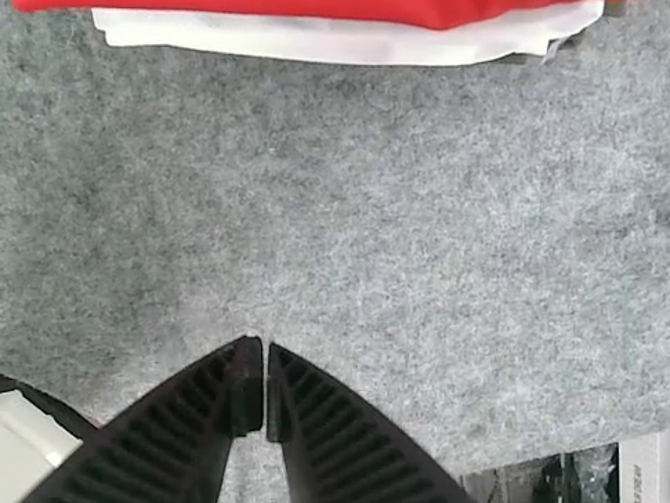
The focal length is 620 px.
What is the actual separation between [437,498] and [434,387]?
0.176m

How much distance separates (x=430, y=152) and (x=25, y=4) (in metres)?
0.138

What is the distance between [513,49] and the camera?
0.184 m

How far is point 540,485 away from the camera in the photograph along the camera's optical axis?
1.225 metres

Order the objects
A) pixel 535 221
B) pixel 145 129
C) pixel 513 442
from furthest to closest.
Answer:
1. pixel 513 442
2. pixel 535 221
3. pixel 145 129

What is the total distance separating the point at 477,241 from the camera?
240mm

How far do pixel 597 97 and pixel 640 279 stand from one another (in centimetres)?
7.7

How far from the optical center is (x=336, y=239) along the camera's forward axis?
23.2cm

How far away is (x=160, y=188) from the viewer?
217 millimetres

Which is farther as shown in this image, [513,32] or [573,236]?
[573,236]

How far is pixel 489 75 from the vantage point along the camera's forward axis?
0.720 feet

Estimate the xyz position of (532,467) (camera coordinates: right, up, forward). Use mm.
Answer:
(385, -423, 1238)

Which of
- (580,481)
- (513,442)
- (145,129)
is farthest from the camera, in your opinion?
(580,481)

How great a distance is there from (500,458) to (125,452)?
0.220 m

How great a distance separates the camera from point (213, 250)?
8.95 inches

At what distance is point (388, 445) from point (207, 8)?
0.104m

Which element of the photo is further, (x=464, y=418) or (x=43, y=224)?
(x=464, y=418)

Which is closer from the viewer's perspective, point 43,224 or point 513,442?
point 43,224

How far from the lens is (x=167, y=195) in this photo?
21.8 cm

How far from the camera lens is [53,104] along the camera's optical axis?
20.3cm

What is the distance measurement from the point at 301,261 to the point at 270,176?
3.5 cm

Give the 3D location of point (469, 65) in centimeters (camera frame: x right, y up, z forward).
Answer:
(4.6, 6.4, 21.7)

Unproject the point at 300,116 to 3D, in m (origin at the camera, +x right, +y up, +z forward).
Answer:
(-0.012, 0.047, 0.216)
